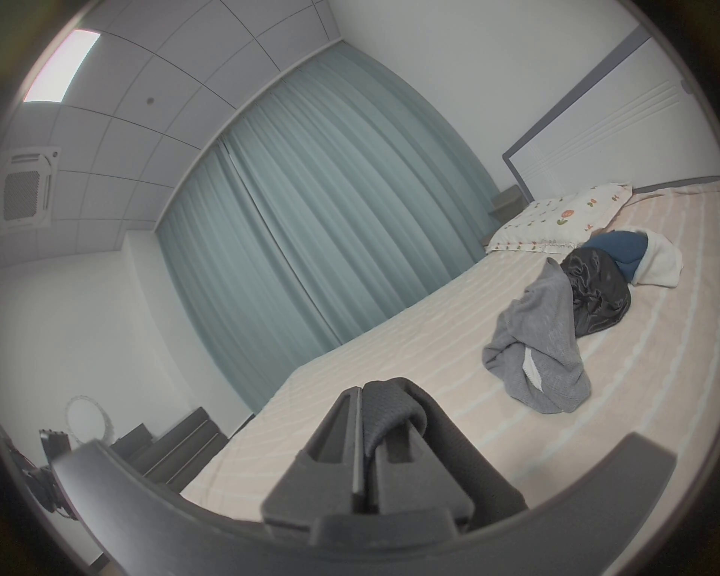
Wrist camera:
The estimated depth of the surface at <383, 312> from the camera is 144.8 cm.
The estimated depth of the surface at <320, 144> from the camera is 134.3 cm.
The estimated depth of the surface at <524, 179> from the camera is 83.9 cm.
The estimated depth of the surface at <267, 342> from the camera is 168.9 cm.
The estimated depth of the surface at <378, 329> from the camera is 109.3 cm.
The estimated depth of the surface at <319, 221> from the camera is 143.6 cm.
